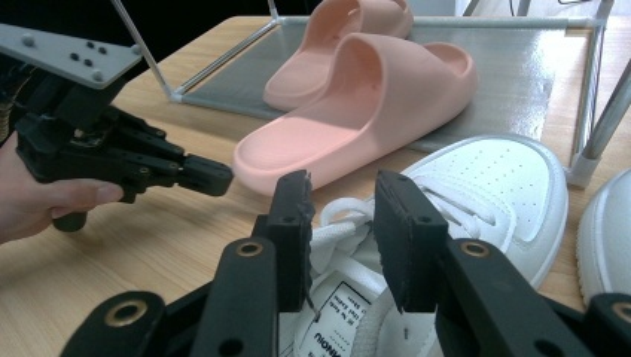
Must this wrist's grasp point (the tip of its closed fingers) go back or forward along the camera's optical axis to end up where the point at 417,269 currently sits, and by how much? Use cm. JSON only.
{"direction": "back", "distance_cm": 3.7}

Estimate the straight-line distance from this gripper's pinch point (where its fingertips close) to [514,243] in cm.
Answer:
9.5

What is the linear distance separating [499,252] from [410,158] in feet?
0.739

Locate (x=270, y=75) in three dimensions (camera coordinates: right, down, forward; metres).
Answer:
(-0.062, -0.143, 0.451)

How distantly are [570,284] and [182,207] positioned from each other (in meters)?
0.302

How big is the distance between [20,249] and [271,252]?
37.6cm

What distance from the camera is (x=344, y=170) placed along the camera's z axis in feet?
0.827

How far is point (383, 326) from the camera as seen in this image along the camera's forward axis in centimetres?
9.8

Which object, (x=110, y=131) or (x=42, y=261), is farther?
(x=42, y=261)

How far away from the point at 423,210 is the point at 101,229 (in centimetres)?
32.9

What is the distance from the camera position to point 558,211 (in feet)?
0.563

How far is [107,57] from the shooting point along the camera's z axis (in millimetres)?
198

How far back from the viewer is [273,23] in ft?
1.925

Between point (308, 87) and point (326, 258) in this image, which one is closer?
point (326, 258)

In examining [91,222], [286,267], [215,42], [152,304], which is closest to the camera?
[152,304]

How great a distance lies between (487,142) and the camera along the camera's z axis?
205mm

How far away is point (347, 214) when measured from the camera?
14.0cm

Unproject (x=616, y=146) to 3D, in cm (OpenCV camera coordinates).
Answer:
(23.4, -2.4, 24.9)

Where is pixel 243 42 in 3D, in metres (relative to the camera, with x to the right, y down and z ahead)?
(-0.122, -0.232, 0.551)

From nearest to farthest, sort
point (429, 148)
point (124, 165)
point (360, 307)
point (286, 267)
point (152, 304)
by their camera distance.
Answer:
1. point (152, 304)
2. point (286, 267)
3. point (360, 307)
4. point (124, 165)
5. point (429, 148)

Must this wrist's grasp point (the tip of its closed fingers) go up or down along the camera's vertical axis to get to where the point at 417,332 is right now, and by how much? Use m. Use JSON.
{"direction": "down", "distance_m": 0.043}

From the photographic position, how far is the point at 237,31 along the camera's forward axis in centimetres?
60.8

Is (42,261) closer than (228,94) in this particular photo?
Yes

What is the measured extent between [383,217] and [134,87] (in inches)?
22.30

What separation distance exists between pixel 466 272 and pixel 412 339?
0.051 metres

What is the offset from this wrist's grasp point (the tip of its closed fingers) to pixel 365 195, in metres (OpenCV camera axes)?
(0.033, 0.008, 0.157)

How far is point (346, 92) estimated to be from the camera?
0.977 ft
